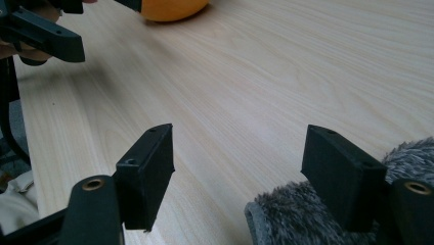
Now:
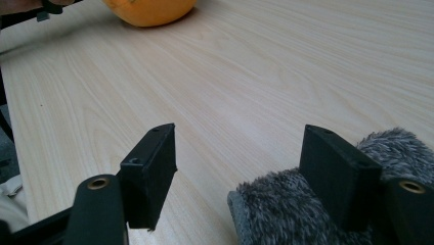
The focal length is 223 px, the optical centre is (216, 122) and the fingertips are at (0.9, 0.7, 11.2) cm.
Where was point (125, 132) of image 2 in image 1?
[137, 133]
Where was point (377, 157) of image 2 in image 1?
[410, 170]
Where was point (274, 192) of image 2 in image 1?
[297, 206]
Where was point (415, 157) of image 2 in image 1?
out of view
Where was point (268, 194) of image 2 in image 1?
[291, 208]
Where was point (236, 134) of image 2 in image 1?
[252, 138]
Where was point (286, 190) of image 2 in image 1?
[309, 203]
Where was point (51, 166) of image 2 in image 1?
[62, 167]
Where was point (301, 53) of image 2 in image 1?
[320, 53]
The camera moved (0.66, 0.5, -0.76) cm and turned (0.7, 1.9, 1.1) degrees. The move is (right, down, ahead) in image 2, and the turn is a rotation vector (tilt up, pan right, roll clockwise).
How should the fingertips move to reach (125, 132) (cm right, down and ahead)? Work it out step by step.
Same point in image 1: (137, 133)
Lens distortion: small
Without the rotation = (137, 133) rotated by (-0.7, -1.9, -1.1) degrees = (129, 137)
Disparity in y = 137 - 132 = 5 px, too small to triangulate
Depth by eye ~ 20.4 cm
Right of the camera = (x - centre x) * depth / focal length = (125 - 216) * 20.4 / 223 = -8.3 cm
Down from the camera = (y - centre y) * depth / focal length = (132 - 122) * 20.4 / 223 = 0.9 cm
From the fingertips = (right, down, depth) - fingertips = (-8.3, 0.9, 20.4) - (0.9, 0.7, 11.2) = (-9.2, 0.2, 9.2) cm
Between the fingers? no
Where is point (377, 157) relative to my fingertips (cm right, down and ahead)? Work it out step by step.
Same point in image 1: (410, 170)
Lens distortion: small
Without the rotation = (410, 170) rotated by (-0.7, -1.9, -1.1) degrees = (399, 168)
Disparity in x = 399 - 377 = 22 px
Pixels from centre = 399 - 216 = 183 px
Depth = (focal length * move right - pixels from centre * move ahead) / disparity = (223 * 0.66 - 183 * (-0.76)) / 22 = (147.18 - (-139.08)) / 22 = 286.26 / 22 = 13.0 cm
Right of the camera = (x - centre x) * depth / focal length = (377 - 216) * 13.0 / 223 = 9.4 cm
Down from the camera = (y - centre y) * depth / focal length = (157 - 122) * 13.0 / 223 = 2.0 cm
From the fingertips = (right, down, depth) - fingertips = (9.4, 2.0, 13.0) - (0.9, 0.7, 11.2) = (8.5, 1.3, 1.8) cm
Between the fingers? no
